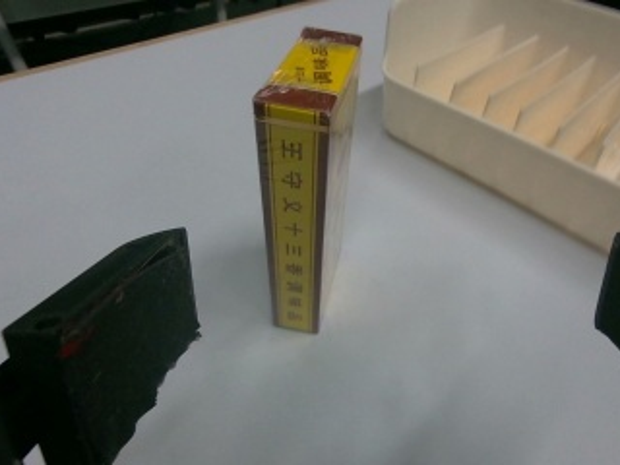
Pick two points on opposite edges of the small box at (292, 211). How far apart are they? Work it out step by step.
Real span ≈ 13.2 cm
Endpoints: (279, 326), (313, 28)
Apparent span = sqrt((313 - 279)^2 + (326 - 28)^2) = 300 px
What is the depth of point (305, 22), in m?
0.49
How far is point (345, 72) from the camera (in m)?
0.14
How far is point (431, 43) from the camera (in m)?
0.33
